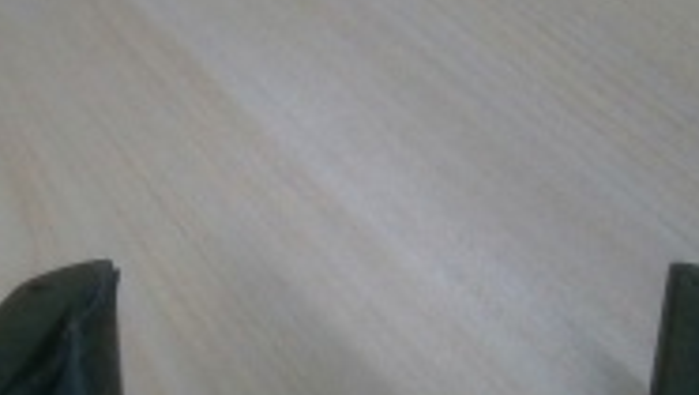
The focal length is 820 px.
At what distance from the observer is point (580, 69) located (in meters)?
0.142

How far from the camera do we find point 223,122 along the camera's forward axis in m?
0.144

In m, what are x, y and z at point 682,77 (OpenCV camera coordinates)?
(0.055, -0.020, 0.139)

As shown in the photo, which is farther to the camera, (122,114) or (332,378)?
(122,114)

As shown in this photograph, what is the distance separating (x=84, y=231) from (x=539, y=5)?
3.48 inches

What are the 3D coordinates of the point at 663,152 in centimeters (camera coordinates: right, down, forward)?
(5.0, -0.7, 13.3)

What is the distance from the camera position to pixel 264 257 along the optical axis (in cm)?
13.1

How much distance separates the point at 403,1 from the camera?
15.2 centimetres

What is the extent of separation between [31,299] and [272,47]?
0.262ft

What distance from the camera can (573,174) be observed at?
13.3 cm

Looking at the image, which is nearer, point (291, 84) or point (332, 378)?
point (332, 378)

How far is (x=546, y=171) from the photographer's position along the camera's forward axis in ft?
0.437

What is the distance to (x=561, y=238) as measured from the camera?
12.8 centimetres

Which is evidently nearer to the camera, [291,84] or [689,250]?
[689,250]

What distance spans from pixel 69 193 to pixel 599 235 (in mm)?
88

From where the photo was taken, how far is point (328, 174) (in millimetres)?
137

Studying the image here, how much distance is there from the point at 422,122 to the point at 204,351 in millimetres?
53

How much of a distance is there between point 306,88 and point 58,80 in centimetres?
4.7

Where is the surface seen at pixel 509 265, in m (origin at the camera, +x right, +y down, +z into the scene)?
(0.024, 0.011, 0.126)

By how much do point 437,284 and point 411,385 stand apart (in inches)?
0.65

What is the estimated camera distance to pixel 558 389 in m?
0.117
